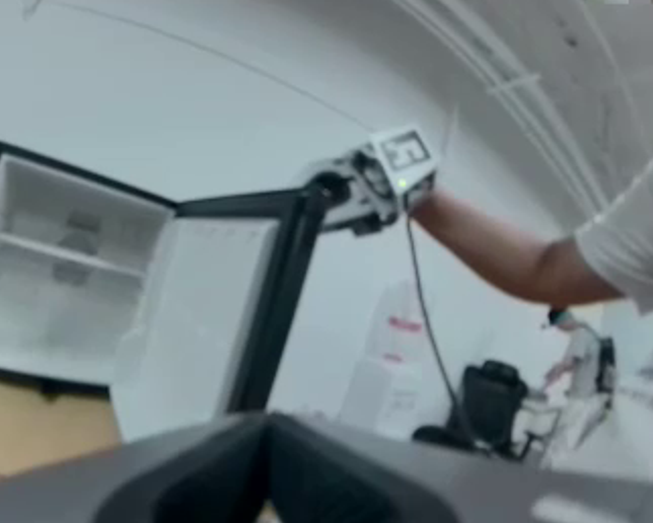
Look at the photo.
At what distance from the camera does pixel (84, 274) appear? 2.0 feet, roughly.
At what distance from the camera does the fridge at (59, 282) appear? 1.9 feet, roughly.
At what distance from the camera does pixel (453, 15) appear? 4.9 feet, roughly.
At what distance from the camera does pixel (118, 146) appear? 3.6 feet, roughly.
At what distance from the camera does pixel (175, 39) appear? 3.9 feet, roughly.
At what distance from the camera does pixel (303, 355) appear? 5.2 feet, roughly.
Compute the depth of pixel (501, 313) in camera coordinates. The depth is 8.4 feet.
